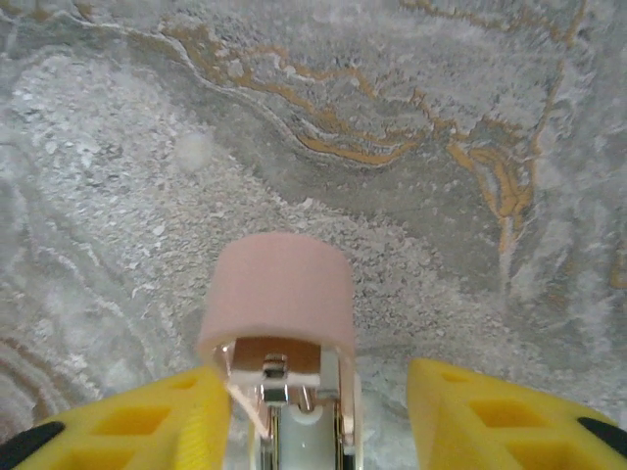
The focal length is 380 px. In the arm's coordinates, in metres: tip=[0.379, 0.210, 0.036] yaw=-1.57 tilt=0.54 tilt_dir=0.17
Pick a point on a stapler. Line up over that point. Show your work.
Stapler: at (280, 294)
Going straight down, the gripper lands at: (319, 380)
Gap right in the image ≈ 0.000 m
Gap up in the image ≈ 0.024 m
Image right, in the arm's axes = (cos(yaw), sin(yaw)) = (cos(-1.57), sin(-1.57)) = (0.001, -1.000)
Image up, in the arm's axes = (-sin(yaw), cos(yaw)) = (1.000, 0.001)
Move = gap right · image right + gap up · image up = 0.000 · (0.001, -1.000) + 0.024 · (1.000, 0.001) = (0.024, 0.000) m
Goal = tip + move = (0.379, 0.210) + (0.024, 0.000) = (0.403, 0.210) m
Distance to move = √(0.024² + 0.000²) = 0.024 m
Lined up to begin with (within 0.02 m)? 0.024 ≥ 0.02, so no
